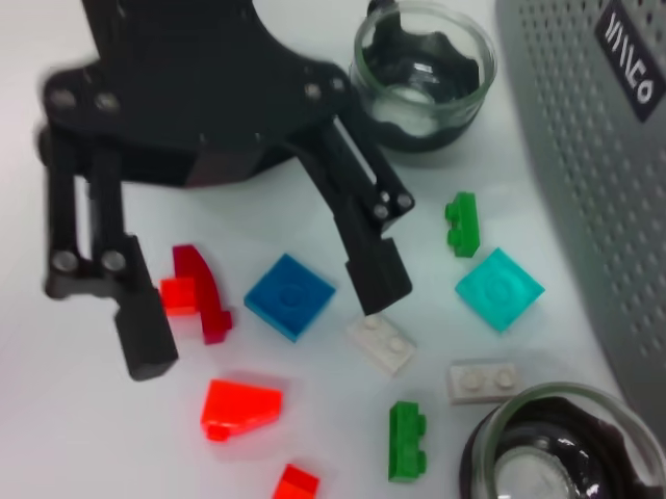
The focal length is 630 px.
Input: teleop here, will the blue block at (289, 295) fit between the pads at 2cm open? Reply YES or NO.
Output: NO
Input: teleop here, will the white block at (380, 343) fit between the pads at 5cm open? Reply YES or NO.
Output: YES
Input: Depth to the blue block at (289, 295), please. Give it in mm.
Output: 300mm
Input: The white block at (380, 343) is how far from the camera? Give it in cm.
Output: 30.5cm
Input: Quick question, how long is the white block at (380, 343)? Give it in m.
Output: 0.031m
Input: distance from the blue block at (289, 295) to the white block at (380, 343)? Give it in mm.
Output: 50mm
